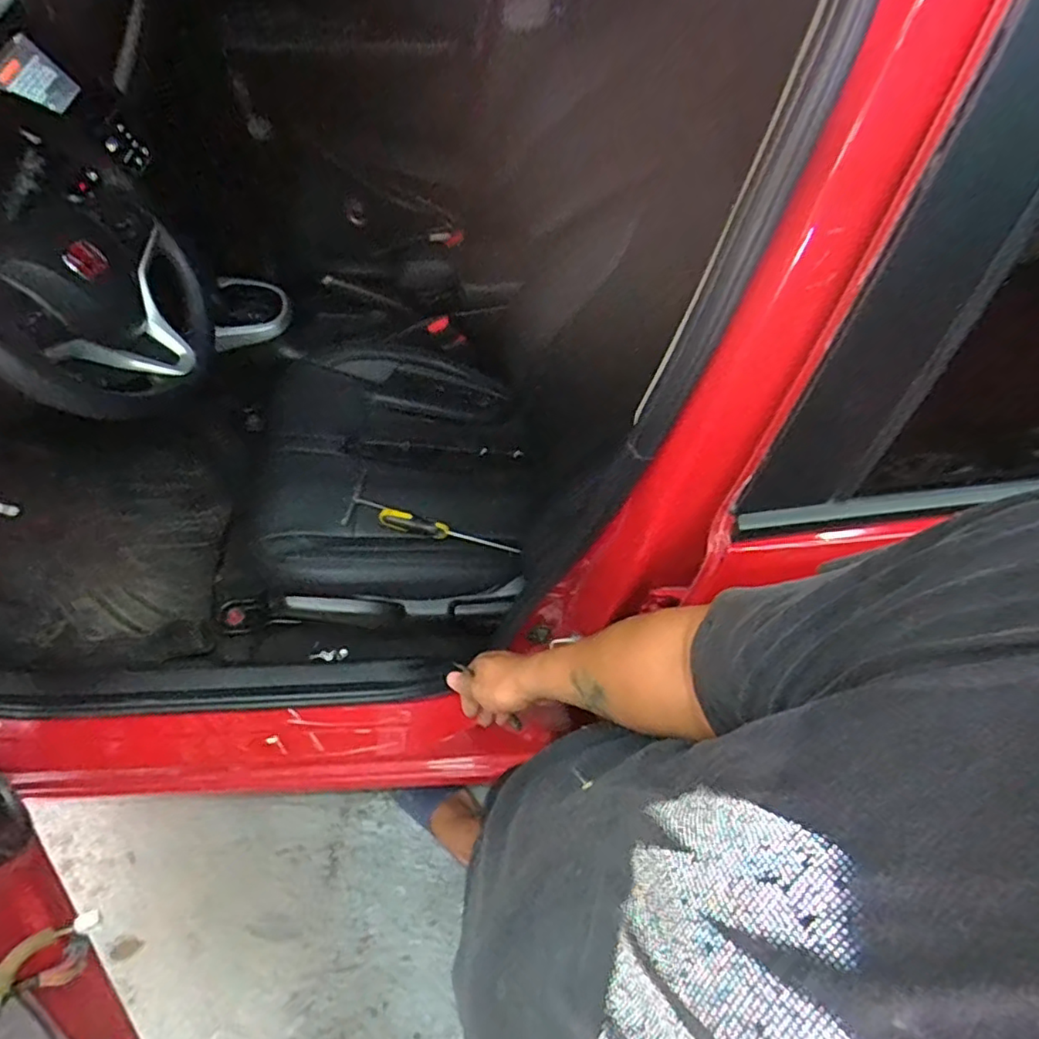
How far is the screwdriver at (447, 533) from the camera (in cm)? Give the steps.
Edges: (377, 515), (520, 551)
Real size parallel to the image plane ≈ 25.0 cm
Size in the image = √((520 − 377)² + (551 − 515)²) = 147 px
Focal length ≈ 620 px
Distance = focal length × real size / size in the image = 620 × 25.0 / 147 = 105.4 cm
